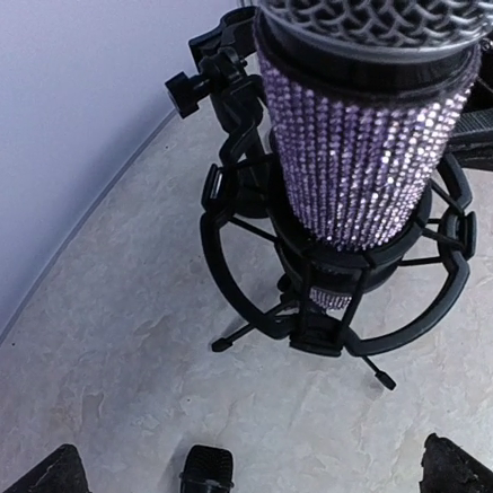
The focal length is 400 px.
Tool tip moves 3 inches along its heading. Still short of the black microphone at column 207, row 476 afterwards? yep
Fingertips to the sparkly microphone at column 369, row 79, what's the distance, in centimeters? My estimate: 9.1 centimeters.
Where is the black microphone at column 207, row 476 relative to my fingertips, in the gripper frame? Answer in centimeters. Go 3.7 centimeters left, 21.2 centimeters down and 14.2 centimeters forward.
